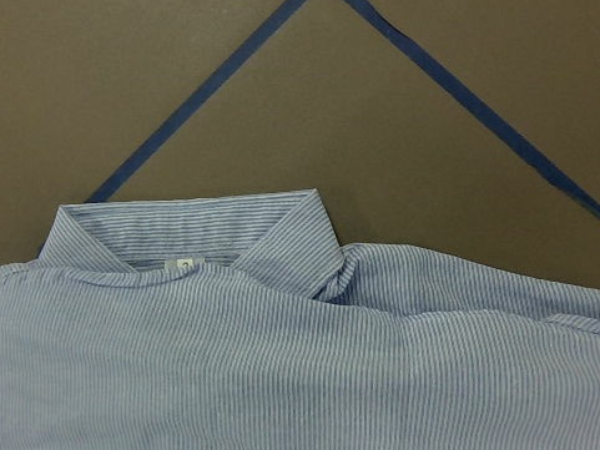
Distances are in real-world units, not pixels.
Query: Determine the distance from the point at (x=54, y=44) to the point at (x=9, y=329). A rough figure will do. Answer in a sentence.
Result: That's roughly 19 centimetres.
Query: For the log: distance between the point at (x=464, y=340) and the point at (x=397, y=14)? A rough figure will do. Tell me briefly.
Result: approx 20 centimetres
Query: Now find how far the point at (x=488, y=284) is from the point at (x=142, y=284). A rough figure will do. Answer in a sentence.
Result: It comes to 20 centimetres.
